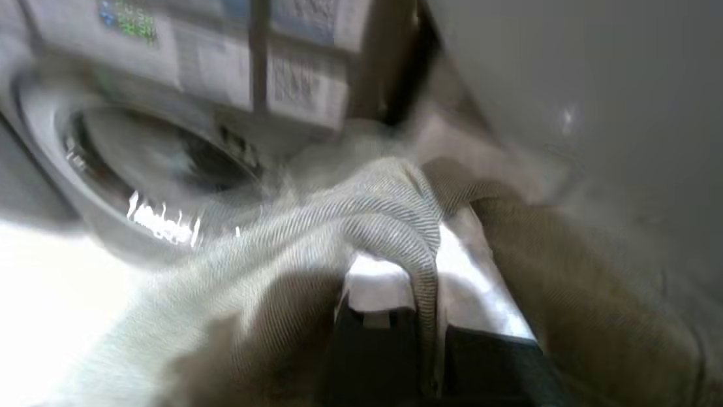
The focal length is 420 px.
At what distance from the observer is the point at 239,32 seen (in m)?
0.495

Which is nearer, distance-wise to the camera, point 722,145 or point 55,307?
point 722,145

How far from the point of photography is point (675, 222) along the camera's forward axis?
0.518m

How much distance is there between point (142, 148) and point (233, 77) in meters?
0.327

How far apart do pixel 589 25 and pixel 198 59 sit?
0.442 meters

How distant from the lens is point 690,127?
40.4 cm

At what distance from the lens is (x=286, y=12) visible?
457 mm

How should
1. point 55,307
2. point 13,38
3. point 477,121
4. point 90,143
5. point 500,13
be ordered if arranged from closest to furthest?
point 500,13 < point 477,121 < point 13,38 < point 90,143 < point 55,307

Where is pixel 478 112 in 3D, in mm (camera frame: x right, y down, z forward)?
(132, -101, 473)

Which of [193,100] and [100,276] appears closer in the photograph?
[193,100]

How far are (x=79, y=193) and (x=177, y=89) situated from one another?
554mm

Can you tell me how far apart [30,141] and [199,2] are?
0.611 metres

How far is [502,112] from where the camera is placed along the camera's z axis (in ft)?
1.518

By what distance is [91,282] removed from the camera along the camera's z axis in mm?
1267

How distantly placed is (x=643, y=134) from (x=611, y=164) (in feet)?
0.173

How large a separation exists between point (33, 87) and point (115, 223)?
454mm

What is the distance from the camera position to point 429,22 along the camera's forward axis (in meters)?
0.407

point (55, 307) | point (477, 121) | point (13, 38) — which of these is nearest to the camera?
point (477, 121)

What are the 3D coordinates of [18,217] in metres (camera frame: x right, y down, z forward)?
(-0.983, 0.042, 1.254)

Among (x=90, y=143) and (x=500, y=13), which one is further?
(x=90, y=143)

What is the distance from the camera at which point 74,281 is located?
1.257 m

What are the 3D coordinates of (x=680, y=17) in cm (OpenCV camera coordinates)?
(25.2, -14.7, 32.6)

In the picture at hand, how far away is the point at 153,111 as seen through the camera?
26.21 inches
